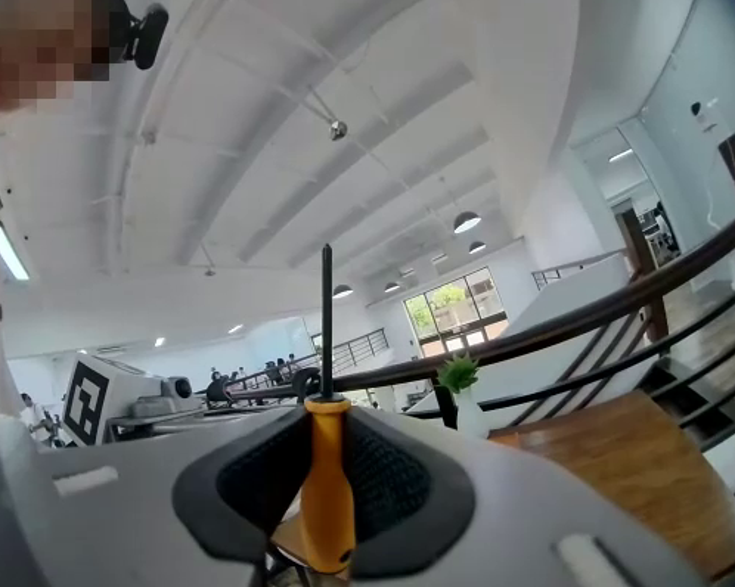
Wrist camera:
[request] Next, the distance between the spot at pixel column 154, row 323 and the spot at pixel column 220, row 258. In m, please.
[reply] roughly 2.08 m
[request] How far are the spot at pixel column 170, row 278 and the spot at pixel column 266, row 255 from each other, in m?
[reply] The distance is about 2.30 m.
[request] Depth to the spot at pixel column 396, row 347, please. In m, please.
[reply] It's about 7.30 m away.
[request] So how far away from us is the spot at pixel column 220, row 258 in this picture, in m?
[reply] 4.44 m.
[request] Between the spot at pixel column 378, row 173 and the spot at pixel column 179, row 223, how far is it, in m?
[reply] It comes to 3.66 m.
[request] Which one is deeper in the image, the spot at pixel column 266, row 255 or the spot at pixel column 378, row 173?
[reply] It's the spot at pixel column 266, row 255.
